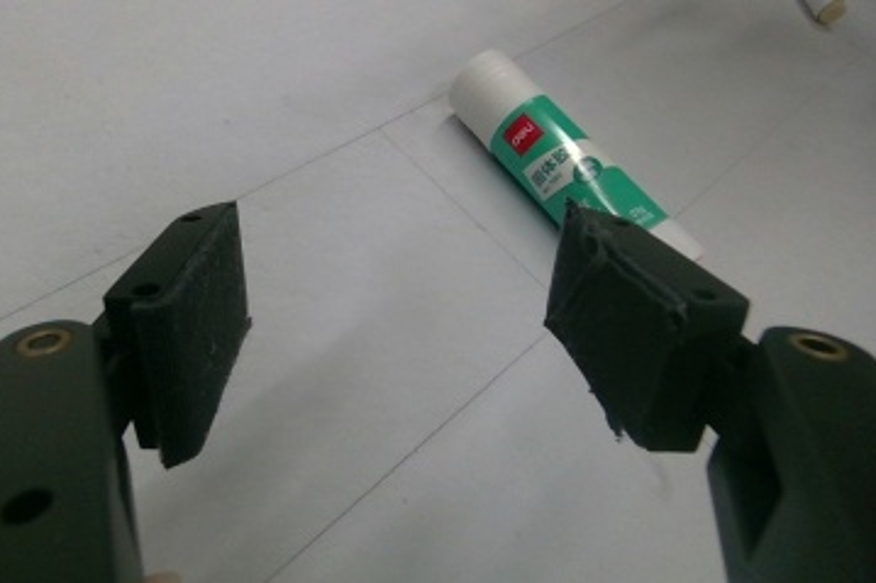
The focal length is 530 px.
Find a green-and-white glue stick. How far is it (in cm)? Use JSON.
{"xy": [538, 142], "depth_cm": 16.7}
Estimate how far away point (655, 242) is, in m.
0.090
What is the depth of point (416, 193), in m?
0.178
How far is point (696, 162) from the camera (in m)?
0.204
